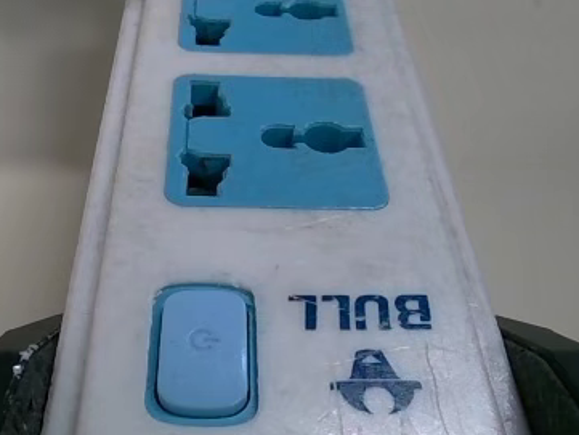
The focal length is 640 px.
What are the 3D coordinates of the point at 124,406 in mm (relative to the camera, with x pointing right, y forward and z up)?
(-18, 67, -21)

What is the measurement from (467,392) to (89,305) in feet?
0.153

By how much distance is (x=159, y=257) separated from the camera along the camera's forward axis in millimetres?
83

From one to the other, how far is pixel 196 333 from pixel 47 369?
0.061ft

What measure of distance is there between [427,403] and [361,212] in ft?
0.097

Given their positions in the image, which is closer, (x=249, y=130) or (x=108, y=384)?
(x=108, y=384)

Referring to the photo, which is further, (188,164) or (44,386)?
(188,164)

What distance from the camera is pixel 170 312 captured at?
0.249 feet

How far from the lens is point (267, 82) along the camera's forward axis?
0.112 m

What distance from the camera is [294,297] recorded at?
0.080m

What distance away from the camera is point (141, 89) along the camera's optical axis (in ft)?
0.364

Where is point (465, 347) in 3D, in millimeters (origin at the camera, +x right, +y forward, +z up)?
(21, 78, -16)

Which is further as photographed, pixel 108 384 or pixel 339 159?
pixel 339 159

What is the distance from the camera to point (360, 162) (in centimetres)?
10.0

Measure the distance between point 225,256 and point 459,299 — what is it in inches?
1.21

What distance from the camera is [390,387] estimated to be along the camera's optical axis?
0.073m

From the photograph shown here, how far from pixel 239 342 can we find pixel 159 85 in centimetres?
5.5

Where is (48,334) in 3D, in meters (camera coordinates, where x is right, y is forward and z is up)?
(-0.031, 0.077, -0.015)

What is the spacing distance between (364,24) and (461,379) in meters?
0.079

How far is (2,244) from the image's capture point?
0.389ft

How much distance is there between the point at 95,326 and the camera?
0.073 m
